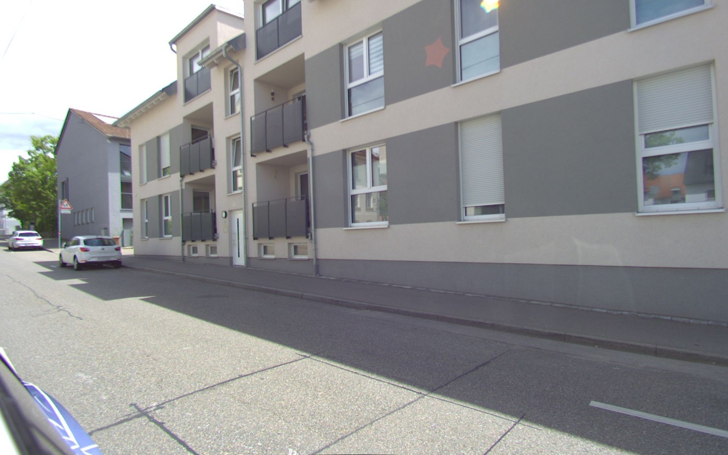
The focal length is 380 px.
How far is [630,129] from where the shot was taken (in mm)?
6086

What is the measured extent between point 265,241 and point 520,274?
8397 millimetres

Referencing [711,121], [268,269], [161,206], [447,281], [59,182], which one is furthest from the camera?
[59,182]

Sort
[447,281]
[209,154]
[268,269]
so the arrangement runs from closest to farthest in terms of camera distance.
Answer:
1. [447,281]
2. [268,269]
3. [209,154]

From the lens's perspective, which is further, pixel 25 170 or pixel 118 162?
pixel 25 170

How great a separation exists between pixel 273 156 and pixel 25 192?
56.7m

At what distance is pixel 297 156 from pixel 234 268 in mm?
4912

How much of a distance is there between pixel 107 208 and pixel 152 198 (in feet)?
50.1

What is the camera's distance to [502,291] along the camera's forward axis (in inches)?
294

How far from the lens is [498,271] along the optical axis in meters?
7.56

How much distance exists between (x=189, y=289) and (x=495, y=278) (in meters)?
8.07

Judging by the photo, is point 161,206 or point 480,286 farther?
point 161,206

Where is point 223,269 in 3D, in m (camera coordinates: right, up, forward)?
(-5.09, -1.57, 14.25)

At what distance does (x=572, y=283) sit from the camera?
672cm

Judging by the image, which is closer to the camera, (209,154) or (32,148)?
(209,154)

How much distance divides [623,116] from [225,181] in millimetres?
12633

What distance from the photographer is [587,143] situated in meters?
6.51

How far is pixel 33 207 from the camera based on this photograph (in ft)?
156

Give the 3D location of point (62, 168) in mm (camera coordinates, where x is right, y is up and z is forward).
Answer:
(-32862, 6246, 42011)

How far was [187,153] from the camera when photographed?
55.0 ft

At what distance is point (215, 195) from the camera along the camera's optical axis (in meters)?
18.1

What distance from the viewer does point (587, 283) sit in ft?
21.3

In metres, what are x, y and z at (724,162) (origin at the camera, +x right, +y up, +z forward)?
(5.31, 0.90, 5.50)
